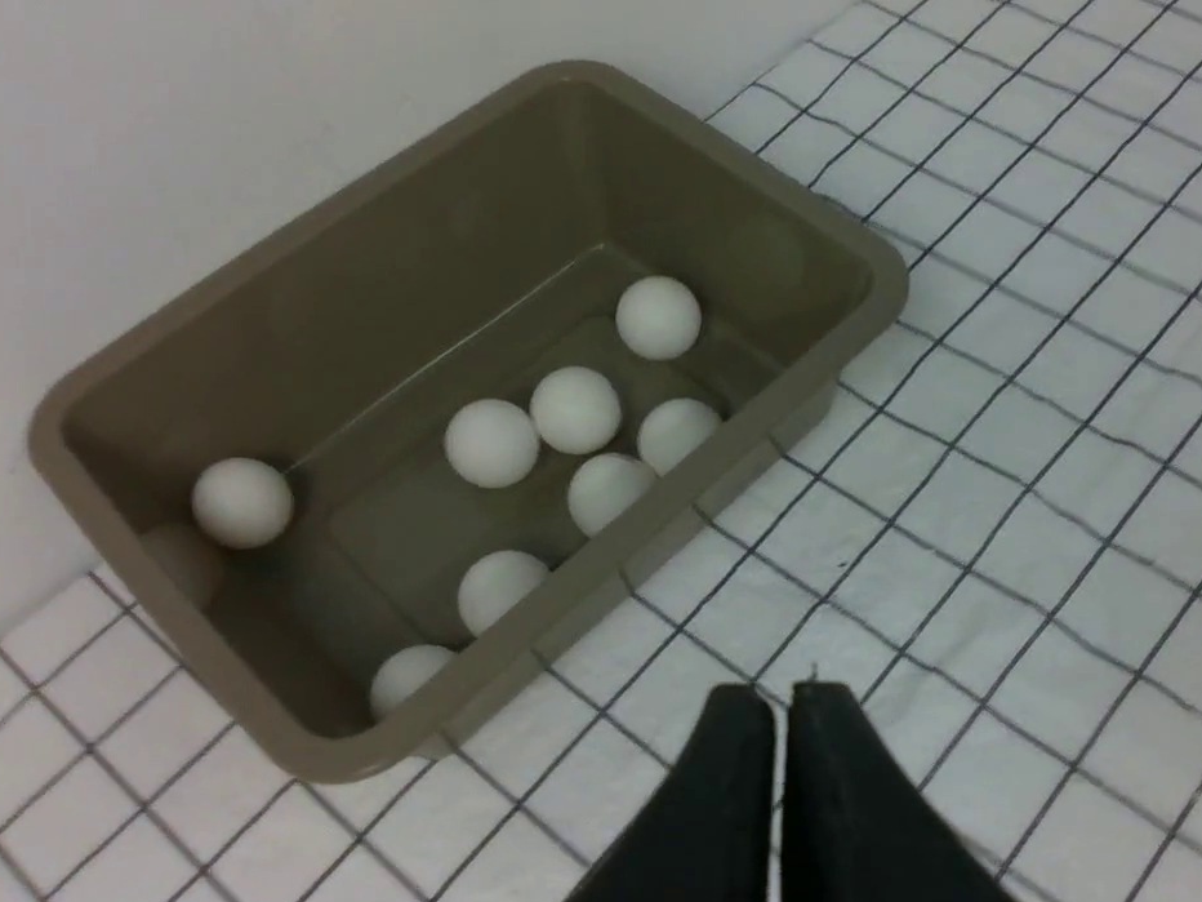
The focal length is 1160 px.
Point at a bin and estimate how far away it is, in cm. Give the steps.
Location: (347, 260)
Edge pixels: (171, 641), (733, 143)
Size in the image = √((733 − 171)² + (641 − 143)²) = 751 px
Physical size ≈ 30.5 cm
Distance from the camera = focal length × physical size ÷ size in the image = 1160 × 30.5 ÷ 751 = 47.1 cm
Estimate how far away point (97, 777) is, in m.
0.48
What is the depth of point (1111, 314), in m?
0.54
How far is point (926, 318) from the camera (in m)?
0.55
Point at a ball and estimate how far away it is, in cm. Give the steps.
Location: (490, 440)
Edge pixels: (459, 410), (525, 476)
Size in the image = √((525 − 459)² + (476 − 410)²) = 93 px
Physical size ≈ 4.1 cm
Distance from the camera = focal length × physical size ÷ size in the image = 1160 × 4.1 ÷ 93 = 51.1 cm
